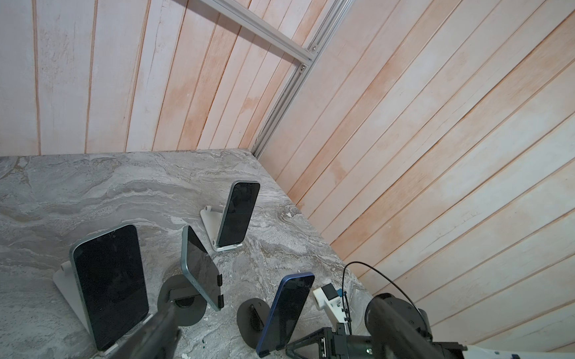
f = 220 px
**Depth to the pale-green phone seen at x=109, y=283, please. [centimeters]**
25.9

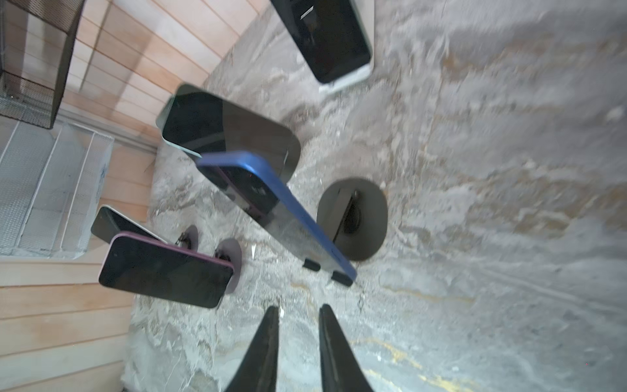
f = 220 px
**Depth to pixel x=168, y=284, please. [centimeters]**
26.9

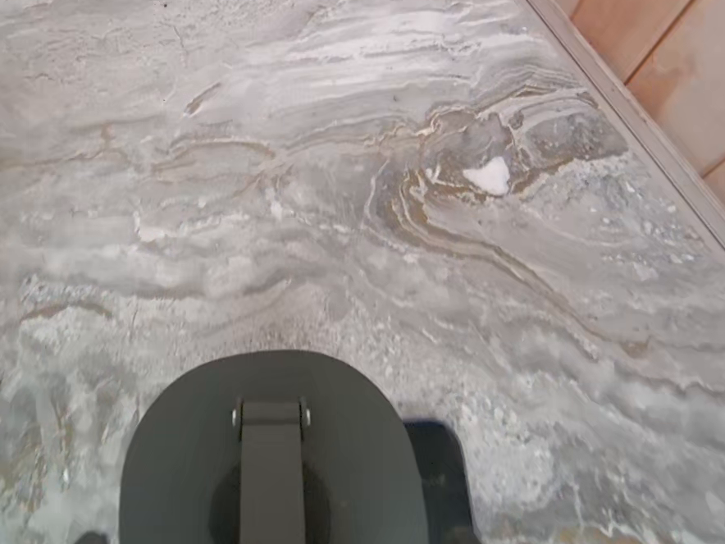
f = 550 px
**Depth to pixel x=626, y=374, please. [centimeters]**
25.0

